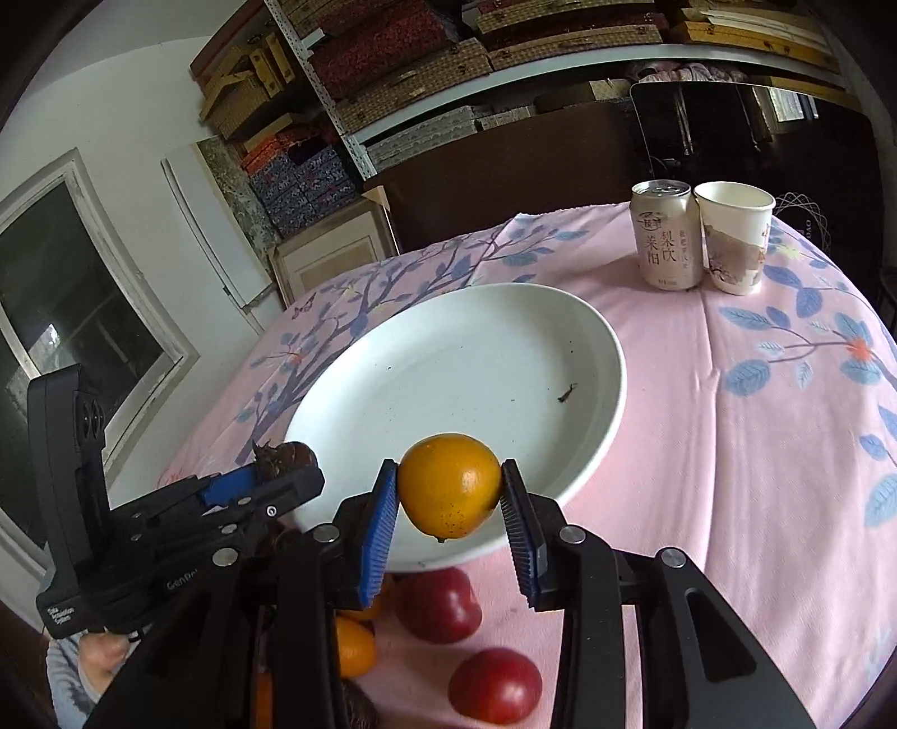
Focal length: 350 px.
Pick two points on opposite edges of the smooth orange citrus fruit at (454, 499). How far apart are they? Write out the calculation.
True size ≈ 3.4 cm
Edge pixels: (439, 434), (463, 537)
Apparent size = √((463 - 439)² + (537 - 434)²) = 106 px
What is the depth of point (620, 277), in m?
0.293
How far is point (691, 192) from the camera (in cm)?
19.7
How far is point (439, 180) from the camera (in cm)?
97.6
